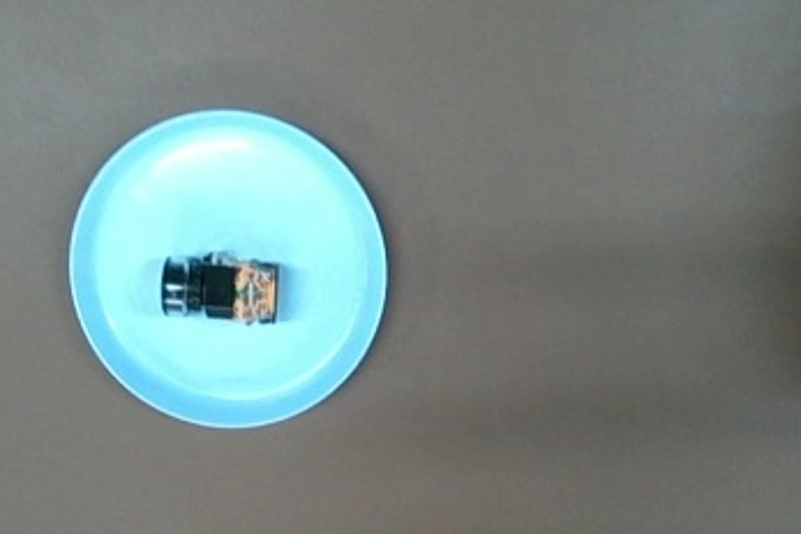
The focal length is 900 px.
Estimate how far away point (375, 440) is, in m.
0.572
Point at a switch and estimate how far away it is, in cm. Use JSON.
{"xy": [220, 290], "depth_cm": 51.2}
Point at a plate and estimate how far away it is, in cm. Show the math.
Location: (303, 199)
Opposite edges: (70, 269), (386, 269)
Size in the image = 386 − 70 = 316 px
Real size ≈ 18.5 cm
Distance = focal length × real size / size in the image = 900 × 18.5 / 316 = 52.7 cm
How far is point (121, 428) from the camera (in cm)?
56.8
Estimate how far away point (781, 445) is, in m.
0.574
